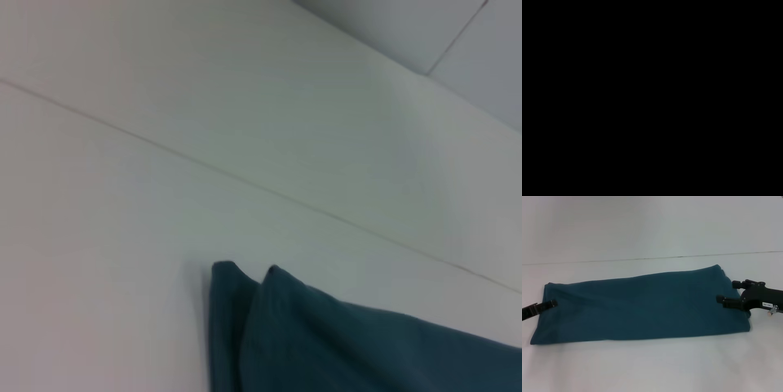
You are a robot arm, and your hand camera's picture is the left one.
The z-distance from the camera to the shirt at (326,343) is 28.8 cm.
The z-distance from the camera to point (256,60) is 59.1 cm.
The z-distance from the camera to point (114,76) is 39.8 cm.
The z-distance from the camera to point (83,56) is 39.5 cm.
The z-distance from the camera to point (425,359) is 33.3 cm.
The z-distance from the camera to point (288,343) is 27.3 cm.
